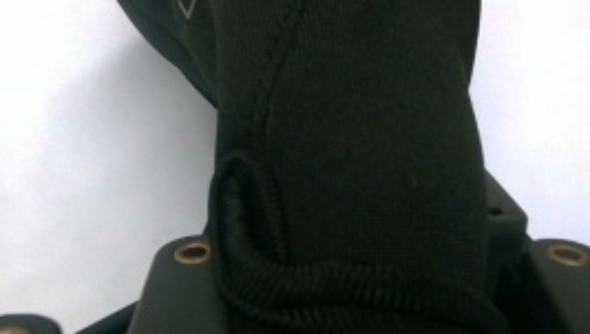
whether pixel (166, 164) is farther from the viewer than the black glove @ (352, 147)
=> Yep.
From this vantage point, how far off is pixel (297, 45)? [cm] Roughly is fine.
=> Looking through the camera, pixel (297, 45) is about 7 centimeters away.
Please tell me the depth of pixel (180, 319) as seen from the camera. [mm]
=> From where the picture was taken, pixel (180, 319) is about 65 millimeters away.
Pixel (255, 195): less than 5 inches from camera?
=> Yep.
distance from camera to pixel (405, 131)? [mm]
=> Measured from the camera, pixel (405, 131) is 69 millimeters away.
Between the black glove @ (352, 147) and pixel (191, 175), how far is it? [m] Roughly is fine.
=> The estimated distance from the black glove @ (352, 147) to pixel (191, 175) is 0.10 meters.
